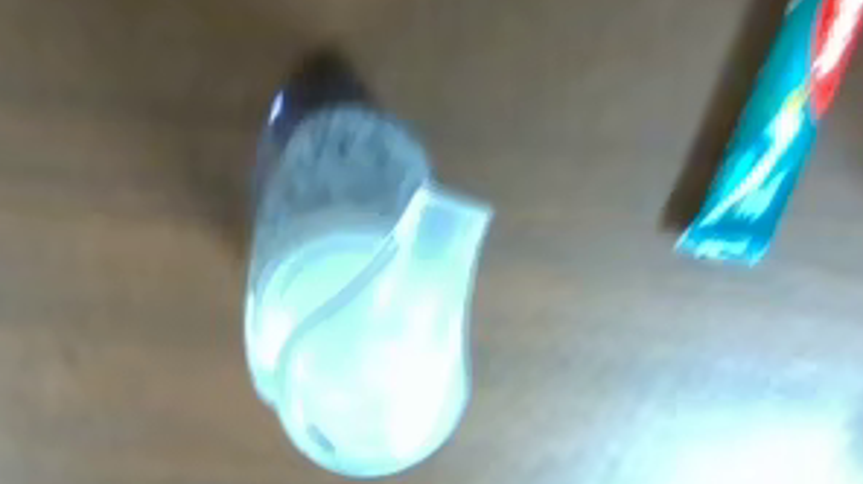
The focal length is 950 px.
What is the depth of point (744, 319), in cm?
35.3
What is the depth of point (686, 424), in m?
0.37
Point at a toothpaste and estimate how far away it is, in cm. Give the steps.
Pixel: (800, 80)
Opposite edges: (785, 19), (851, 50)
Apparent size = sqrt((851 - 785)^2 + (50 - 19)^2) = 73 px
Actual size: about 2.3 cm
Depth = focal length * actual size / apparent size = 950 * 2.3 / 73 = 29.9 cm
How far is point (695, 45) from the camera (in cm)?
32.1
